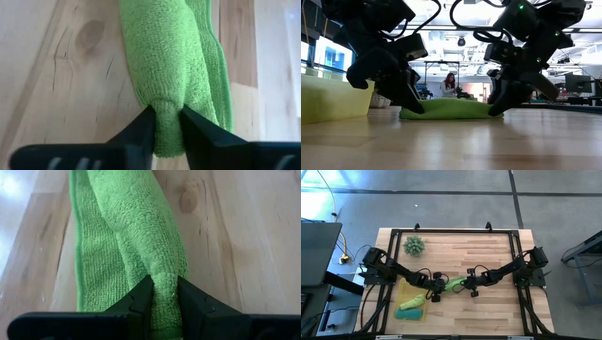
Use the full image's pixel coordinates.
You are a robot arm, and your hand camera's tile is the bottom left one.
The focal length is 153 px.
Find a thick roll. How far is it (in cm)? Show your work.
Location: (136, 217)
Edge pixels: (75, 258), (184, 250)
Size in pixels = √((184 − 75)² + (258 − 250)²) = 109 px
Real size ≈ 8.5 cm
Depth = focal length × real size / size in pixels = 153 × 8.5 / 109 = 11.9 cm
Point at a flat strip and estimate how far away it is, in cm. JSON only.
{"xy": [94, 264], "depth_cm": 11.8}
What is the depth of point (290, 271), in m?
0.118
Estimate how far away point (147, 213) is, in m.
0.112
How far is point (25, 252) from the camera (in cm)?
11.8
